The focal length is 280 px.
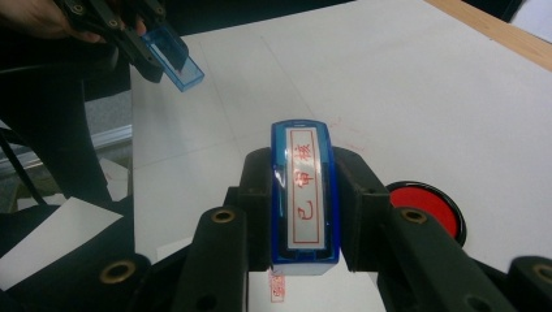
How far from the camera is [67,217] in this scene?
27.9cm

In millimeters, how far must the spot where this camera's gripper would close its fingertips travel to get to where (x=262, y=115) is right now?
221

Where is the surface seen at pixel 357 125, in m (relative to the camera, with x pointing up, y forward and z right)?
(0.033, 0.307, 0.089)

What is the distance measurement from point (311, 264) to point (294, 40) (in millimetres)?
401

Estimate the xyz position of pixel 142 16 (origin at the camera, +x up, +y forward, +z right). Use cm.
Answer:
(12.0, 24.1, -11.4)

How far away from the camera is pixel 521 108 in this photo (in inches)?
12.17

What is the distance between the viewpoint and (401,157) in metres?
0.275

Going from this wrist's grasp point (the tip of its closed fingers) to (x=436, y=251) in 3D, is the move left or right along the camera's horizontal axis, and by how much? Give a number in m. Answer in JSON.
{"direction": "right", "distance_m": 0.024}

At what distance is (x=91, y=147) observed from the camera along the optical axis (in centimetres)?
42.2

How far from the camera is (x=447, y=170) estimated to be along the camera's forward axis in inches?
10.34

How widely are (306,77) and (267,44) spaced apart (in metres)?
0.100

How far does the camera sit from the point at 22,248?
24.5 cm

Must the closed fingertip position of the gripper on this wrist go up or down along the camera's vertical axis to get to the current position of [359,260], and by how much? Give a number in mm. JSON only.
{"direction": "down", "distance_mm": 22}

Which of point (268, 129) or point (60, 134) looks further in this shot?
point (60, 134)

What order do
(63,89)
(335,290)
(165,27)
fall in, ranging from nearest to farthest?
(335,290)
(165,27)
(63,89)

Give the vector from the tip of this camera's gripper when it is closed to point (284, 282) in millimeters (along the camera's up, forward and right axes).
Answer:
(-87, 95, -2)

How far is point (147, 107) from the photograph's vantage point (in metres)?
0.346

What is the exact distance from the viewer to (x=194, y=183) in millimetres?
269

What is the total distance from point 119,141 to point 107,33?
120.0cm

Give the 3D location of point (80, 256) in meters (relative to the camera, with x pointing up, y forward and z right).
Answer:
(-0.090, 0.249, -0.173)

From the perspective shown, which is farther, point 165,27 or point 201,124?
point 201,124

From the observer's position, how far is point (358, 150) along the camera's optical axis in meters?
0.285

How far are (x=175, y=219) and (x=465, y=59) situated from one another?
407 millimetres

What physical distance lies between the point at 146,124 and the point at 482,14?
0.566m

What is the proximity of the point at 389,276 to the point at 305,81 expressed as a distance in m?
0.318

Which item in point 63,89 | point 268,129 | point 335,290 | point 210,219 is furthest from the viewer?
point 63,89

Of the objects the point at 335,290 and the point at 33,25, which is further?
the point at 33,25
